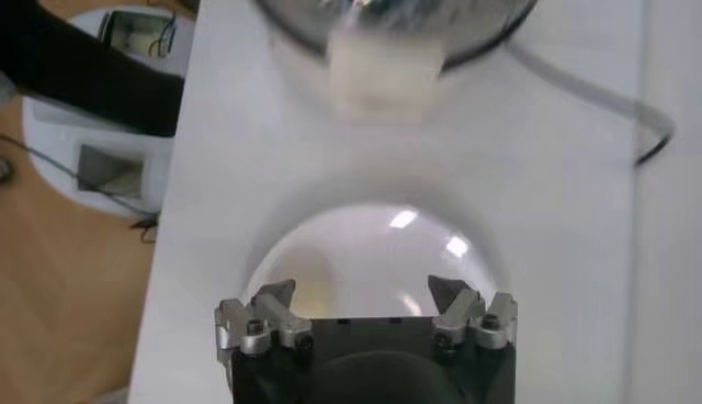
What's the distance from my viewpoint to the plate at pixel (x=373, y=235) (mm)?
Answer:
About 438 mm
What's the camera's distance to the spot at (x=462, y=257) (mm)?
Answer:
About 439 mm
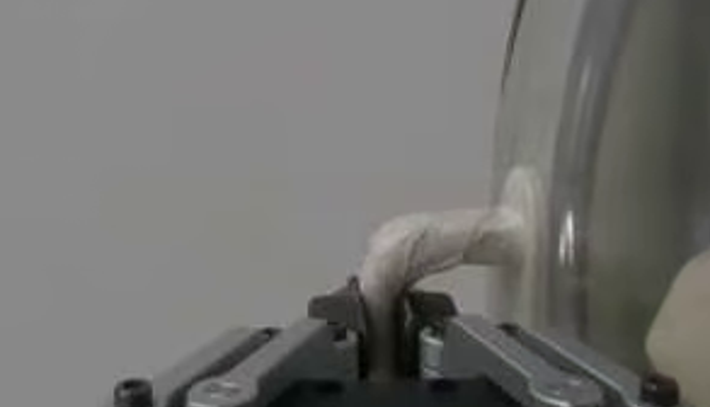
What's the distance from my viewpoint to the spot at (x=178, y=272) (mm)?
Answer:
About 559 mm
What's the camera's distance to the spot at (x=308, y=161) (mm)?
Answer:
About 570 mm
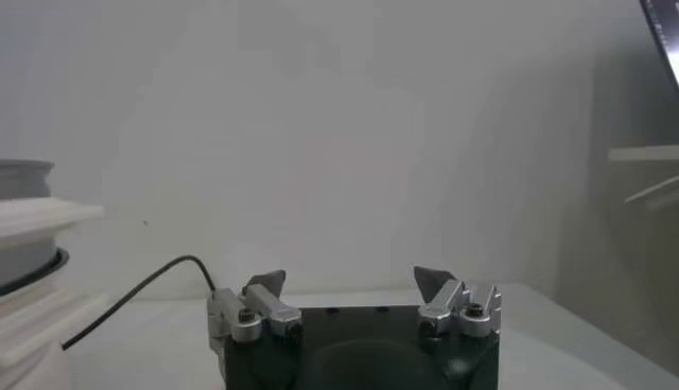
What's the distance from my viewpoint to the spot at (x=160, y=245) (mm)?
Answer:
About 565 mm
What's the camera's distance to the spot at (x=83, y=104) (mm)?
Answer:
About 521 mm
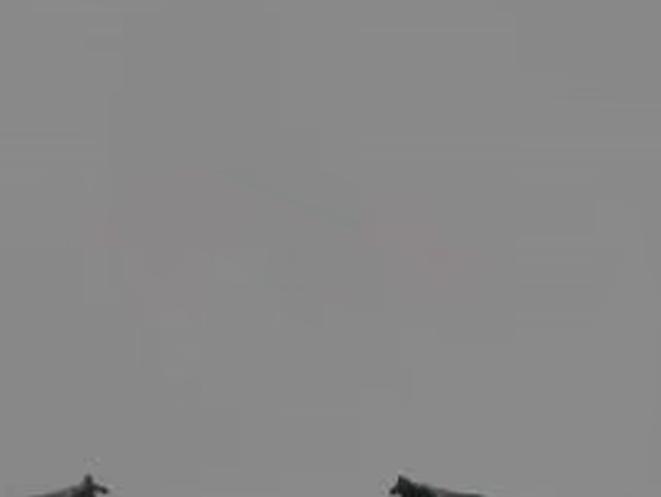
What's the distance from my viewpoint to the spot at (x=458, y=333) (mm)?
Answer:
About 517 mm
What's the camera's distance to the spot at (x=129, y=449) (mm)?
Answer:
About 452 mm
